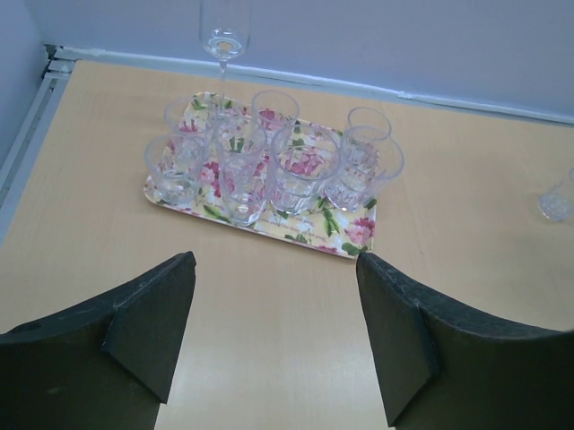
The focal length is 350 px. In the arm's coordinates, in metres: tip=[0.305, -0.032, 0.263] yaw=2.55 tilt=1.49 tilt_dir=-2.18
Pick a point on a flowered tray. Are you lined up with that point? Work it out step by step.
Flowered tray: at (326, 228)
Going straight down, the gripper lands at: (236, 373)
Gap right in the picture ≈ 0.101 m
Gap up in the picture ≈ 0.179 m
Picture right, in the arm's axes = (cos(yaw), sin(yaw)) = (cos(2.55), sin(2.55)) = (-0.830, 0.558)
Picture up, in the arm's axes = (-sin(yaw), cos(yaw)) = (-0.558, -0.830)
Move = gap right × picture right + gap up × picture up = 0.101 × (-0.830, 0.558) + 0.179 × (-0.558, -0.830) = (-0.184, -0.092) m
New position = tip + move = (0.305, -0.032) + (-0.184, -0.092) = (0.121, -0.124) m
Length of the move = √((-0.184)² + (-0.092)²) = 0.206 m
Lined up (within 0.02 m)? 0.206 ≥ 0.02, so no
